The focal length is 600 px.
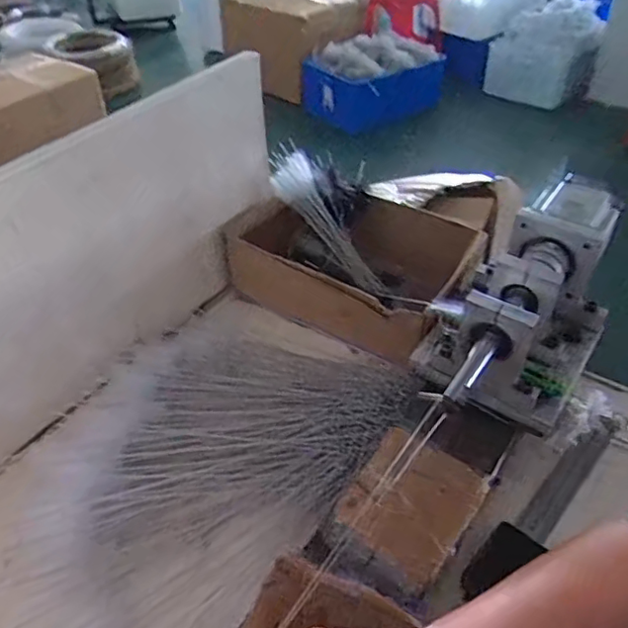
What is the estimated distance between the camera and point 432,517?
0.503m

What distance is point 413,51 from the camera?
8.482 ft

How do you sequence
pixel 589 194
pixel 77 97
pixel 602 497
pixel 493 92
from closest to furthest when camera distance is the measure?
pixel 602 497 < pixel 589 194 < pixel 77 97 < pixel 493 92

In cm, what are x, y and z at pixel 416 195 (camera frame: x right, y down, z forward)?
(17.4, -20.1, 101.2)

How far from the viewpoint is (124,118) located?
1.921 ft

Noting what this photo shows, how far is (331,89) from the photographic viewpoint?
8.274 feet

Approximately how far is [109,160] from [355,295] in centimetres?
28.8

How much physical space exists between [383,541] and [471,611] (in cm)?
15.4

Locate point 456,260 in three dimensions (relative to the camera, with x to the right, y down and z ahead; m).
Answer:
(0.189, -0.071, 0.794)

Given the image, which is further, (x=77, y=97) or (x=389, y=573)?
(x=77, y=97)

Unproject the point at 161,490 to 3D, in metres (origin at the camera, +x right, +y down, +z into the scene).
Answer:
(-0.138, 0.160, 0.539)

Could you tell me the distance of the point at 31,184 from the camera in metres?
0.522

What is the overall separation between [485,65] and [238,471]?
2474 millimetres

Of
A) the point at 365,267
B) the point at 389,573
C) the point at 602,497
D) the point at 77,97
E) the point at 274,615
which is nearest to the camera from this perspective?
the point at 274,615

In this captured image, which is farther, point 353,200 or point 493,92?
point 493,92

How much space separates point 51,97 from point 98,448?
1.601m

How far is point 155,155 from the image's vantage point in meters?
0.640

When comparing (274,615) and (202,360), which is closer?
(274,615)

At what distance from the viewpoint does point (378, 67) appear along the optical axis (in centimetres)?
242.2

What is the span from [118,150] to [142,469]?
0.312m

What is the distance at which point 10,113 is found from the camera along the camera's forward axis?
1.758 m

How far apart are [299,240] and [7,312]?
0.371m

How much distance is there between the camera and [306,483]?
572 millimetres
